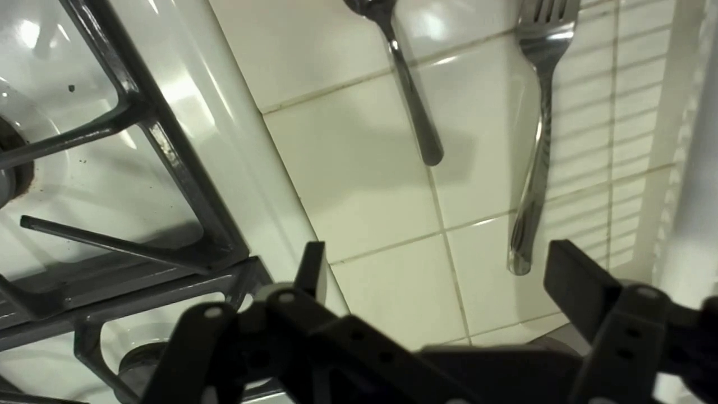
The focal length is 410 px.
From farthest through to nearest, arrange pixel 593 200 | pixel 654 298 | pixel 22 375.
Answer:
pixel 22 375, pixel 593 200, pixel 654 298

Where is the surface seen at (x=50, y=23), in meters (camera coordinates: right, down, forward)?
(-0.164, -0.096, 0.217)

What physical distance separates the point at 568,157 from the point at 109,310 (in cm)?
31.9

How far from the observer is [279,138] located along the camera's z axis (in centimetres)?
23.1

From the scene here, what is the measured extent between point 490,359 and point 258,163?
0.18 meters

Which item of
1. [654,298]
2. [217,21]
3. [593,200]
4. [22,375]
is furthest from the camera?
[22,375]

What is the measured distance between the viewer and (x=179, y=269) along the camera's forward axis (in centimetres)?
27.0

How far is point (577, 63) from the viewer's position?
22.2cm

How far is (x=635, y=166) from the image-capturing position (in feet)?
0.86

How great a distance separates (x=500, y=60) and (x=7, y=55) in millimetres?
266

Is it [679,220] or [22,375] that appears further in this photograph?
[22,375]

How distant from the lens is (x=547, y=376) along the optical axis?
88 mm

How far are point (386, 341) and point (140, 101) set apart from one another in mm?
188

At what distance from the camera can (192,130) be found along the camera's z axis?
22.6cm

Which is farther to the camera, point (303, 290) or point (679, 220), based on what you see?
point (679, 220)

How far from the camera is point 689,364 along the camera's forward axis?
0.373 ft

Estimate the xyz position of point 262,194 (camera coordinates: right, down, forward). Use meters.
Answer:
(-0.061, -0.007, 0.252)

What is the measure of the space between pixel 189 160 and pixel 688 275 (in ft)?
1.10

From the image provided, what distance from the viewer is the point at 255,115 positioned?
223 millimetres

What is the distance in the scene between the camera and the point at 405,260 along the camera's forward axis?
0.29 meters

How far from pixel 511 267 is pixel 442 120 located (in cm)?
12.8

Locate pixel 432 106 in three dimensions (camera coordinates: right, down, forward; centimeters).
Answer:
(3.9, -5.5, 22.8)

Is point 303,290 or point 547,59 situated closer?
point 303,290
